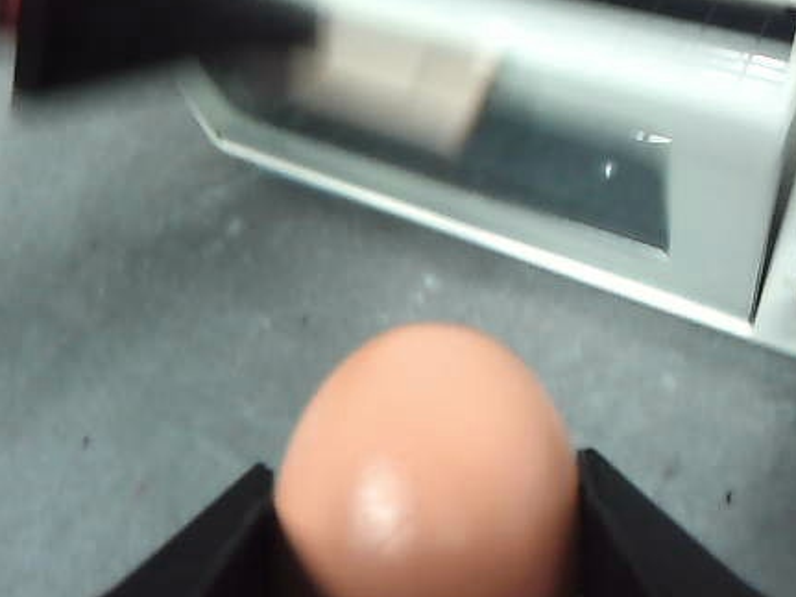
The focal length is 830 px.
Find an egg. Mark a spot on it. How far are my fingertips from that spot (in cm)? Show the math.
Where the fingertips would meet: at (427, 485), depth ≈ 12.3 cm
Egg: at (429, 481), depth ≈ 9.6 cm
Forward = object depth − fingertip depth = 9.6 − 12.3 = -2.7 cm
Right of the fingertips ≈ 0.0 cm
Down from the fingertips ≈ -0.7 cm
Straight-line distance = √(forward² + right² + down²) = √((-2.7)² + 0.0² + (-0.7)²) = 2.8 cm
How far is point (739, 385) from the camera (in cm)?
36.4
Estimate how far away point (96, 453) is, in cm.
40.9
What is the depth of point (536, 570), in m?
0.097
